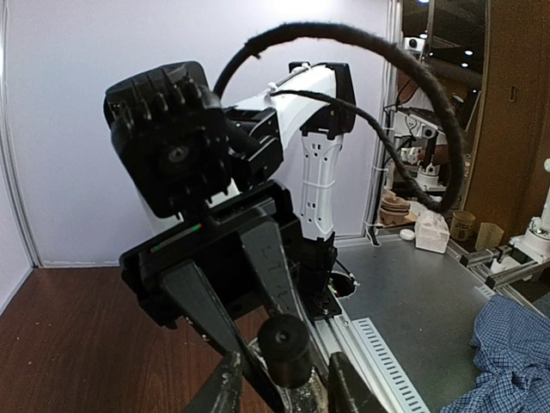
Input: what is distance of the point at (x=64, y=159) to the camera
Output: Around 57.2 cm.
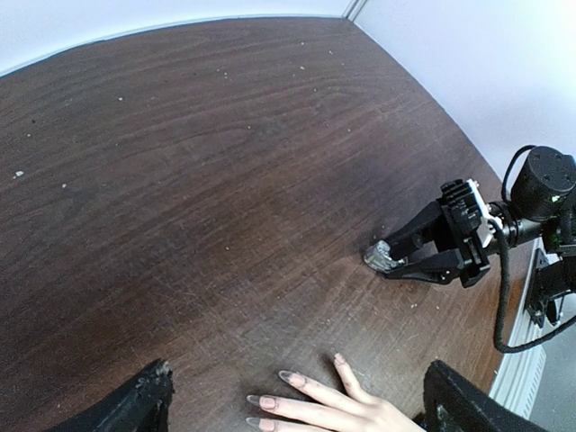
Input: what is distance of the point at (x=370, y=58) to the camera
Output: Around 56.8 cm.
